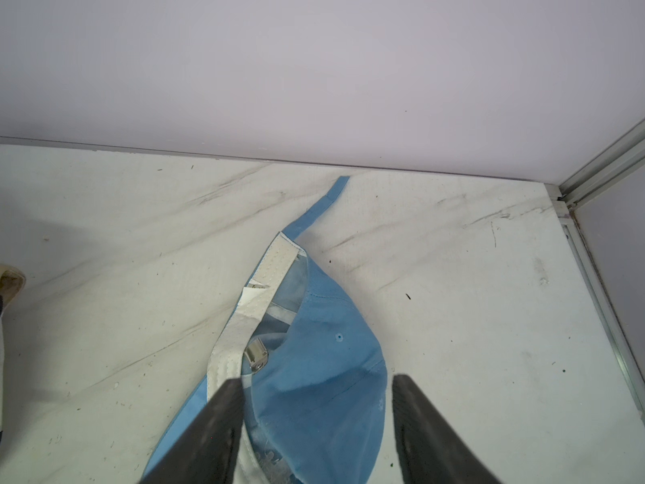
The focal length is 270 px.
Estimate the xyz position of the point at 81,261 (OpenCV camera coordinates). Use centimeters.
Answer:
(-28.1, 2.0, 30.8)

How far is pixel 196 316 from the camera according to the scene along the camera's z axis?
0.968 feet

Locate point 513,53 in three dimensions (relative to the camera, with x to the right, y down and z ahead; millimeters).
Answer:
(197, -181, 279)

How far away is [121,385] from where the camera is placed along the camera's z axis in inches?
10.30

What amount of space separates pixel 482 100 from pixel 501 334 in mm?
257

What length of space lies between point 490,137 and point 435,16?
0.182 metres

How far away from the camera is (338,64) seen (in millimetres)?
293

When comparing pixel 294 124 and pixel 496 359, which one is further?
pixel 294 124

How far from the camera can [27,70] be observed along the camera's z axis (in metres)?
0.305

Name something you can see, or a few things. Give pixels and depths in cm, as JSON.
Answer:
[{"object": "light blue baseball cap", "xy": [323, 377], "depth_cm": 23.3}]

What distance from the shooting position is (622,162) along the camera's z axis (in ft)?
1.207

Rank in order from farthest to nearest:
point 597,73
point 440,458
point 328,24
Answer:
point 597,73, point 328,24, point 440,458

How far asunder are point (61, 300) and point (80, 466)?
15.3 cm

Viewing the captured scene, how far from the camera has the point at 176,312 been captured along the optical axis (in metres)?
0.294

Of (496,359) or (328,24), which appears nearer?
(328,24)

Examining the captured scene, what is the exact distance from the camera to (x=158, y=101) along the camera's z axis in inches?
13.24

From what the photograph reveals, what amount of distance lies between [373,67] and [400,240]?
19.2 cm

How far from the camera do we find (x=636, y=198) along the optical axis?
37.2cm
